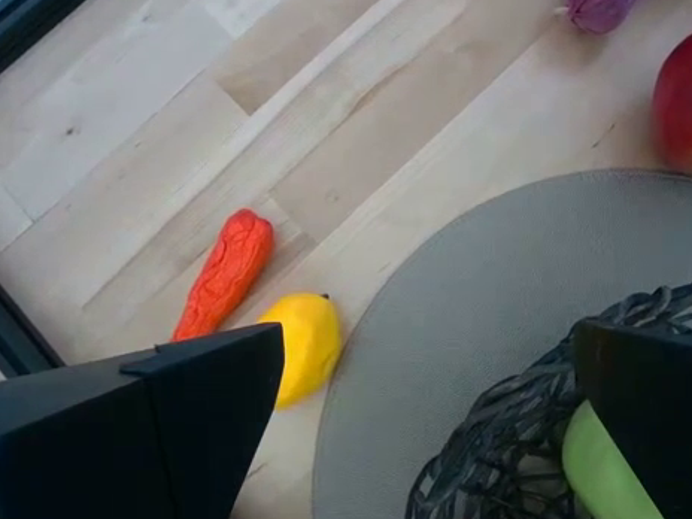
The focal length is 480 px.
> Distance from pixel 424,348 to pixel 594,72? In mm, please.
approximately 206 mm
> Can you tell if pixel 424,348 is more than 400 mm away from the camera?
nope
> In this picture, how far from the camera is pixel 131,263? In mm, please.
approximately 312 mm
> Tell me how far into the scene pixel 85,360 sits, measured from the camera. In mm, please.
approximately 305 mm
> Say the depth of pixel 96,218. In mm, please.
approximately 318 mm
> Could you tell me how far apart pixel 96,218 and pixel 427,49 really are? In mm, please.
approximately 239 mm
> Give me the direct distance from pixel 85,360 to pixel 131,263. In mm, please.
approximately 65 mm
